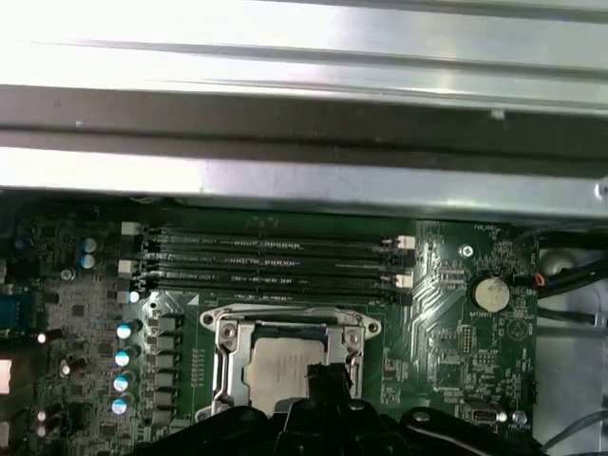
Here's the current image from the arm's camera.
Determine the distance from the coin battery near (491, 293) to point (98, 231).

8.9 in.

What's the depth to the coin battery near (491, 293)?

8.3 in.

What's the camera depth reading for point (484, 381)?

8.5 in.

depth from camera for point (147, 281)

8.2 in.

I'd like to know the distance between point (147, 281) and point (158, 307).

0.7 in.

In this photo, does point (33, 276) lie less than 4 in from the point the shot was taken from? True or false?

False.

